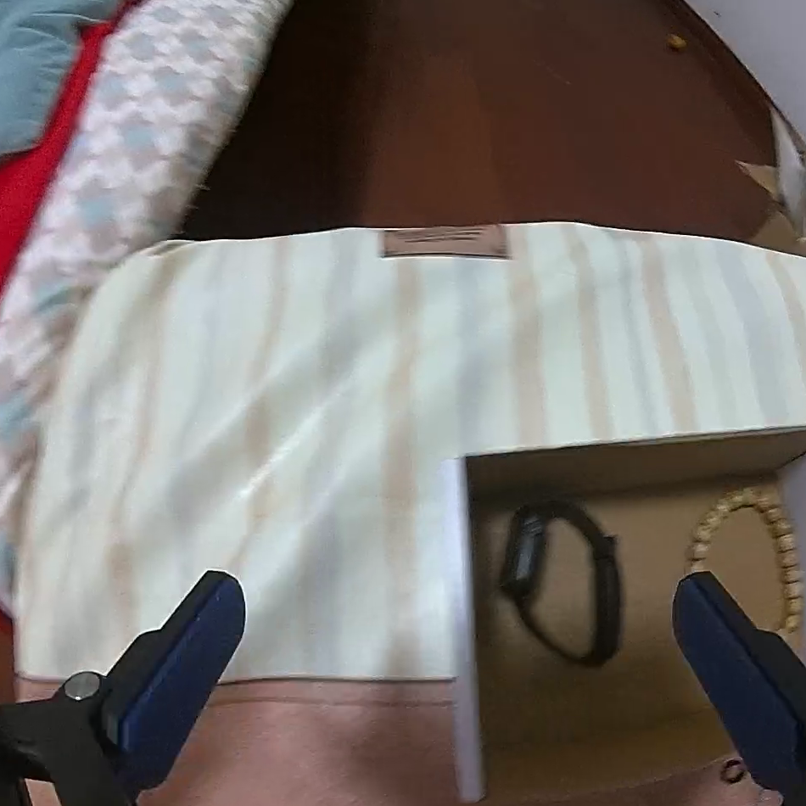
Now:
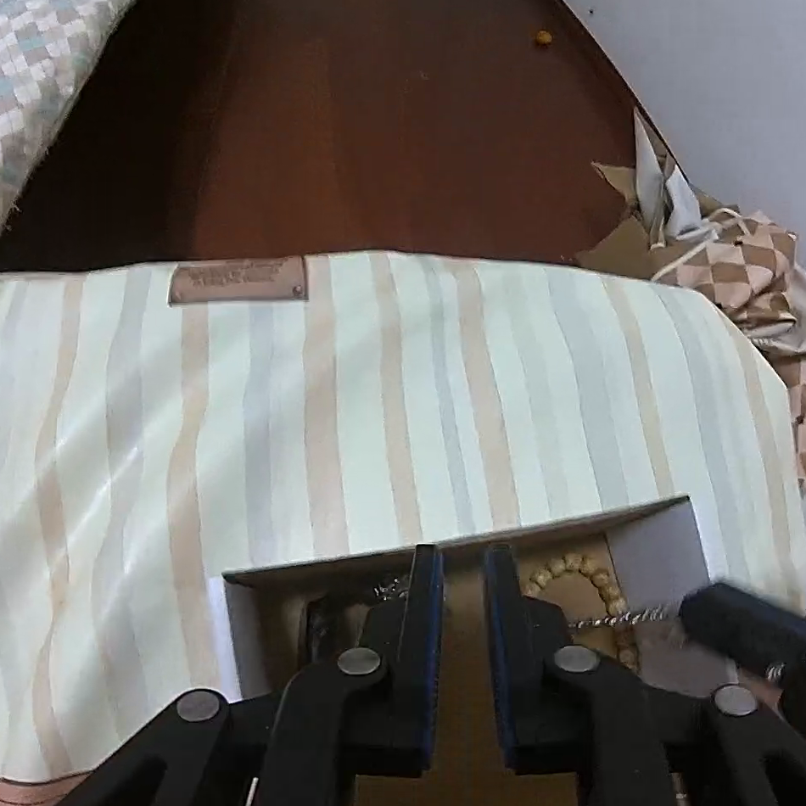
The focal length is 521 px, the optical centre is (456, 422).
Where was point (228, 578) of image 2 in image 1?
[470, 464]
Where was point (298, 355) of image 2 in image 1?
[503, 304]
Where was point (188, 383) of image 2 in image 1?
[401, 325]
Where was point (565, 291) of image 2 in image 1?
[733, 263]
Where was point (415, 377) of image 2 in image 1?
[608, 327]
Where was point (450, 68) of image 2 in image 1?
[590, 73]
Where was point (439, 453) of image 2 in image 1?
[631, 393]
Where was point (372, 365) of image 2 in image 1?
[570, 315]
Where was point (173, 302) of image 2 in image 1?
[385, 255]
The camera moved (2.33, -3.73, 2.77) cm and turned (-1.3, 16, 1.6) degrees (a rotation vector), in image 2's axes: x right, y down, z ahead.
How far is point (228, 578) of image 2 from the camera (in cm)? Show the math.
Same point in image 1: (470, 464)
Lens distortion: too large to triangulate
Depth by eye ≈ 14.5 cm
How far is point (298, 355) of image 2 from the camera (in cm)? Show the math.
Same point in image 1: (503, 304)
Lens distortion: small
Corrected for the turn = (503, 304) rotated by (1.3, -16, -1.6) degrees = (352, 290)
Shift in y = 290 − 355 = -65 px
Pixels from centre = 290 − 422 = -132 px
Depth = (focal length × move down − pixels from centre × move ahead) ÷ shift = (521 × (-3.73) − (-132) × 2.77) ÷ (-65) = (-1943.33 − (-365.64)) ÷ (-65) = -1577.69 ÷ (-65) = 24.3 cm
